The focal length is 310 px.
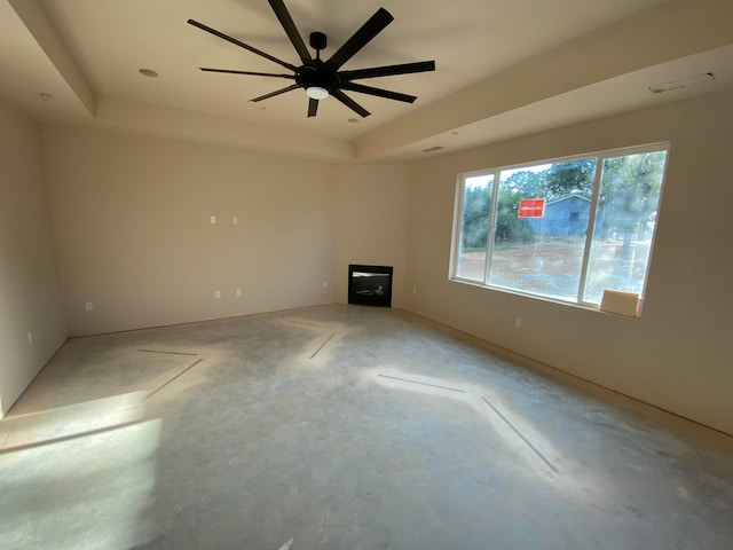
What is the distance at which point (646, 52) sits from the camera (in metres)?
2.03

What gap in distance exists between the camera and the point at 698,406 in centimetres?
257

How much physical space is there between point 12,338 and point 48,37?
2420 mm

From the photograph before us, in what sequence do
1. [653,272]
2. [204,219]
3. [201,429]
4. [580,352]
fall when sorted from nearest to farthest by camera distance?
[201,429], [653,272], [580,352], [204,219]

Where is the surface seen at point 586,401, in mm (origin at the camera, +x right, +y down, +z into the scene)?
(2025, 1163, 2848)

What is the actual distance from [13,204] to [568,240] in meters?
5.66

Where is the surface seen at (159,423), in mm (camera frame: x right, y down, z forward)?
(-1601, 1148, 2400)

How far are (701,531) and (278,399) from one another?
9.20 ft

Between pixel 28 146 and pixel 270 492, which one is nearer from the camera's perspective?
pixel 270 492

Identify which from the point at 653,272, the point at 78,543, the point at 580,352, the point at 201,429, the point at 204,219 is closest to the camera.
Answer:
the point at 78,543

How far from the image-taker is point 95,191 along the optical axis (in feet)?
13.2

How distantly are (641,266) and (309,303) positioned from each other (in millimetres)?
4791

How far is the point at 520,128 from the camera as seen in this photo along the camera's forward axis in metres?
3.42

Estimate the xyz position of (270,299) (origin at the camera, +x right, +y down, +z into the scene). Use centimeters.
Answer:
(-170, 44, 550)

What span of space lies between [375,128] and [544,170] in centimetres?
239

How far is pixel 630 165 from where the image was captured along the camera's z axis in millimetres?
2965

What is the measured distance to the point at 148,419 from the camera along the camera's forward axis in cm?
244

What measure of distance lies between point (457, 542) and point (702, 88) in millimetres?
3531

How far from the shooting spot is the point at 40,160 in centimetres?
365

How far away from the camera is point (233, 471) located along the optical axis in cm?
195

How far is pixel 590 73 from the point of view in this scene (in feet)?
7.50

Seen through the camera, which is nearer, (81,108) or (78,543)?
(78,543)

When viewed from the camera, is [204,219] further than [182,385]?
Yes
